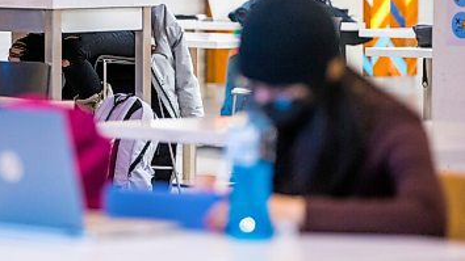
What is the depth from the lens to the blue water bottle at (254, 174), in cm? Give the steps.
Edges: (251, 109), (248, 239)
True size parallel to the image plane ≈ 22.8 cm
Size in the image = √((251 − 248)² + (239 − 109)²) = 130 px
Focal length ≈ 1950 px
Depth = focal length × true size ÷ size in the image = 1950 × 22.8 ÷ 130 = 342.0 cm
